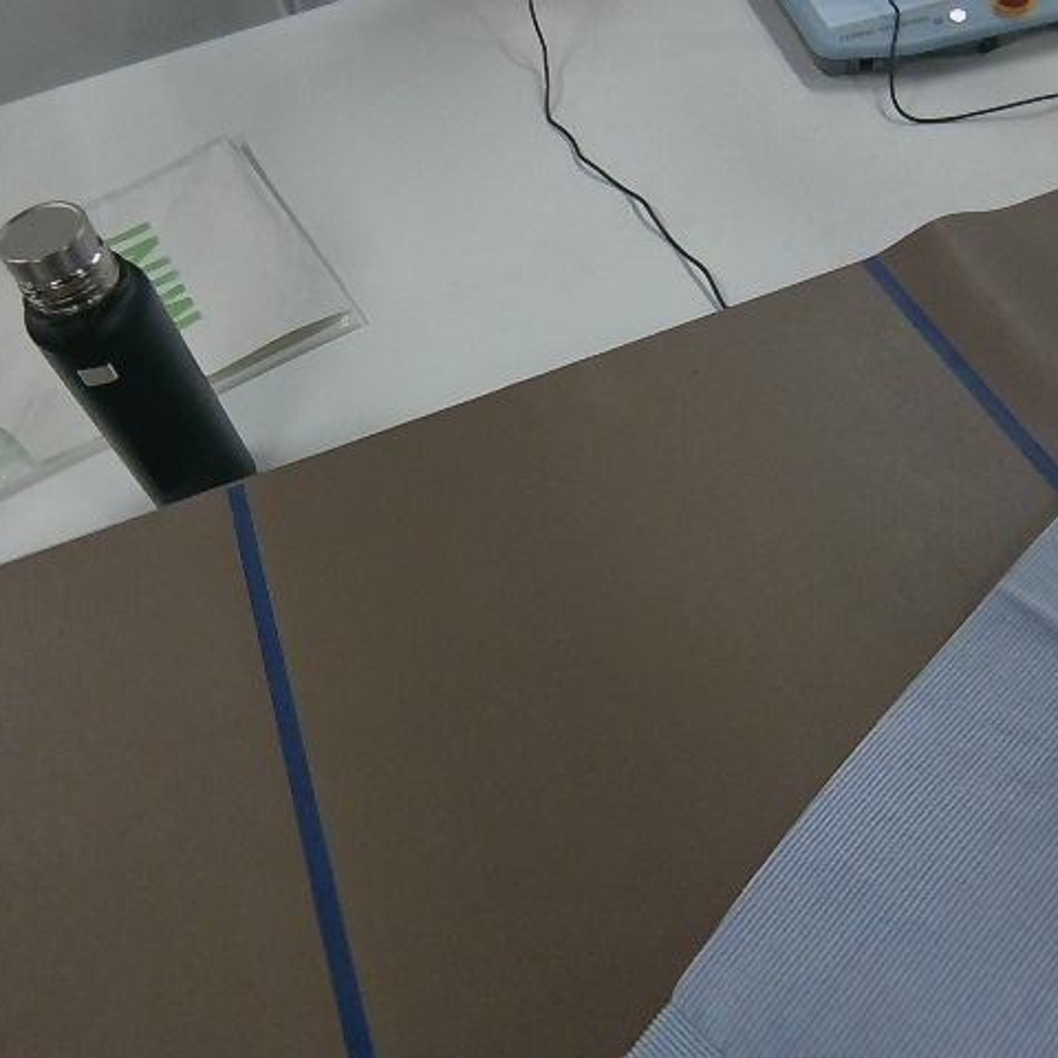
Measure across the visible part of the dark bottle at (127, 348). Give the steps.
Real span ≈ 6.9 cm
Edge pixels: (69, 387), (170, 320)
Span in pixels = √((170 − 69)² + (387 − 320)²) = 121 px
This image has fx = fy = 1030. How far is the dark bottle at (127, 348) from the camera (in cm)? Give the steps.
Depth = focal length × real span ÷ span in pixels = 1030 × 6.9 ÷ 121 = 58.7 cm
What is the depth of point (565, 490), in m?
0.552
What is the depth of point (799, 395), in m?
0.572
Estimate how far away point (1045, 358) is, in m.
0.568
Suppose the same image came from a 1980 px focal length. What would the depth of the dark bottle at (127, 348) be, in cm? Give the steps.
Depth = focal length × real span ÷ span in pixels = 1980 × 6.9 ÷ 121 = 112.9 cm
